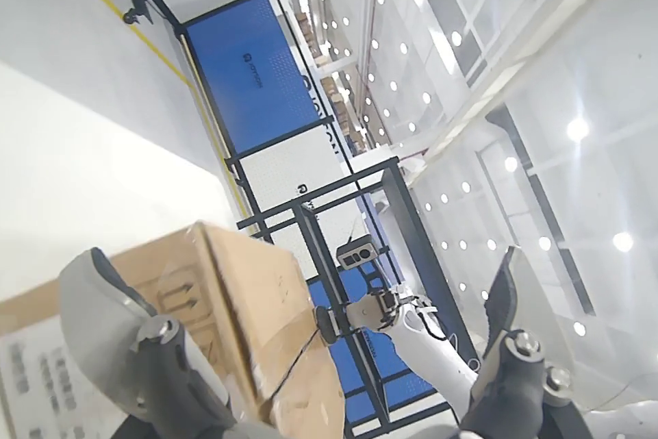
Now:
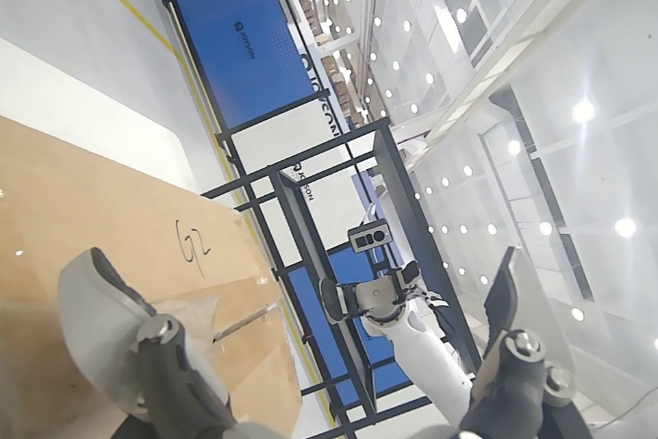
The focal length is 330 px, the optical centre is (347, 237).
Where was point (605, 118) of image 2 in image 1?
[599, 135]
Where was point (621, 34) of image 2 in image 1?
[611, 55]
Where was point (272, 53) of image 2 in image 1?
[279, 81]
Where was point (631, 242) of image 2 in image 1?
[630, 256]
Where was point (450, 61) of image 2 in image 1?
[446, 82]
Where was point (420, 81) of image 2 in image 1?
[417, 100]
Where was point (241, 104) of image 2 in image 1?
[249, 130]
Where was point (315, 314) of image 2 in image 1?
hidden
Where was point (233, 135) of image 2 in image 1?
[242, 160]
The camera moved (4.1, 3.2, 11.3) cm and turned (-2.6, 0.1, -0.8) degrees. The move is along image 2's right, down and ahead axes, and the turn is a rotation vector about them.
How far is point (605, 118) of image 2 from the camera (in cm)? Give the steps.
Same point in image 1: (599, 135)
Lens distortion: too large to triangulate
Estimated depth ~ 421.6 cm
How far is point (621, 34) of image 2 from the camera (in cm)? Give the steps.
Same point in image 1: (611, 55)
Lens distortion: too large to triangulate
Estimated depth ~ 378.3 cm
